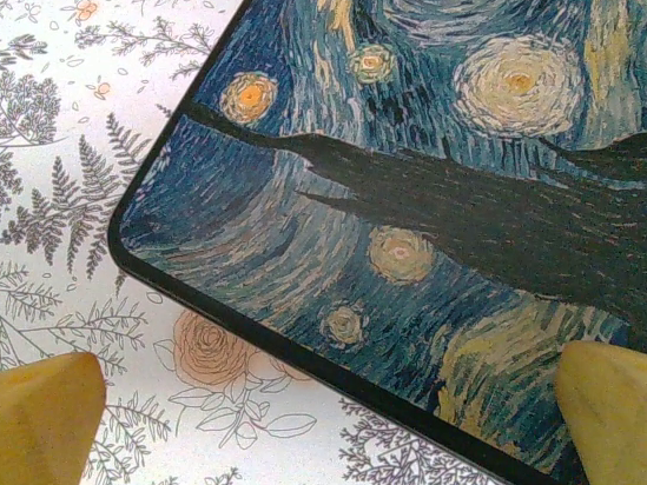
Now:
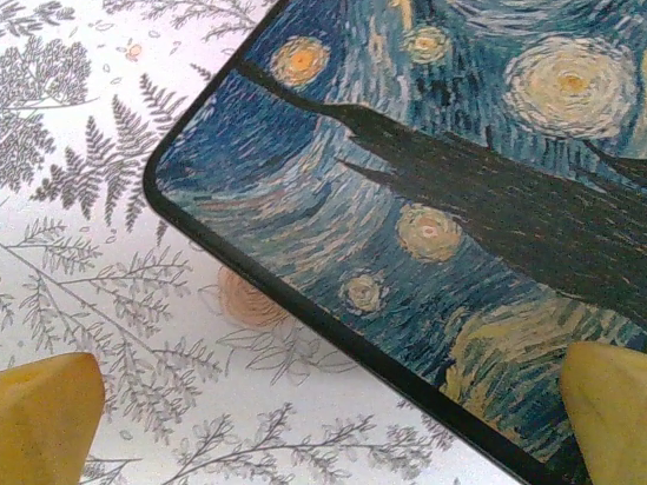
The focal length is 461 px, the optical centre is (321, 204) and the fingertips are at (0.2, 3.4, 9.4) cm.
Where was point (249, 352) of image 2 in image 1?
[199, 412]
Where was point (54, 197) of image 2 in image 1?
[19, 240]
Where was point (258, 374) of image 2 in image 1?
[207, 436]
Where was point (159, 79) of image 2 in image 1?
[126, 119]
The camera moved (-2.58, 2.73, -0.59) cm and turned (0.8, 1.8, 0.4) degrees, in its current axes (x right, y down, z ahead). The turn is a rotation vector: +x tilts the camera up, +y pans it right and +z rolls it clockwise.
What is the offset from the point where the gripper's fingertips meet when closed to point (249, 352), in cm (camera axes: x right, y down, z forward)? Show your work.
Match in image 1: (199, 412)
Lens distortion: small
Without the rotation = (199, 412) rotated by (-0.8, -1.8, -0.4) degrees = (184, 423)
Disparity in y = 423 − 352 = 71 px
Pixels from centre = 423 − 204 = 219 px
Depth = (focal length × move down − pixels from centre × move ahead) ÷ disparity = (461 × 2.73 − 219 × (-0.59)) ÷ 71 = (1258.53 − (-129.21)) ÷ 71 = 1387.74 ÷ 71 = 19.5 cm
Right of the camera = (x − centre x) × depth ÷ focal length = (249 − 321) × 19.5 ÷ 461 = -3.0 cm
Down from the camera = (y − centre y) × depth ÷ focal length = (352 − 204) × 19.5 ÷ 461 = 6.3 cm
Offset = (right, down, depth) − fingertips = (-3.0, 6.3, 19.5) − (0.2, 3.4, 9.4) = (-3.2, 2.9, 10.1) cm
If I closed now, would that point be between the fingertips? no
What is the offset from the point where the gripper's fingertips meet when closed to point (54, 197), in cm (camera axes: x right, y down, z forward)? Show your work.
Match in image 1: (19, 240)
Lens distortion: small
Without the rotation = (19, 240) rotated by (-0.8, -1.8, -0.4) degrees = (-2, 250)
Disparity in x = -2 − 54 = -56 px
Pixels from centre = -2 − 321 = -323 px
Depth = (focal length × move right − pixels from centre × move ahead) ÷ disparity = (461 × (-2.58) − (-323) × (-0.59)) ÷ (-56) = (-1189.38 − 190.57) ÷ (-56) = -1379.95 ÷ (-56) = 24.6 cm
Right of the camera ≈ -14.4 cm
Down from the camera ≈ -0.4 cm
Offset = (right, down, depth) − fingertips = (-14.4, -0.4, 24.6) − (0.2, 3.4, 9.4) = (-14.6, -3.8, 15.2) cm
If I closed now, would that point be between the fingertips? no
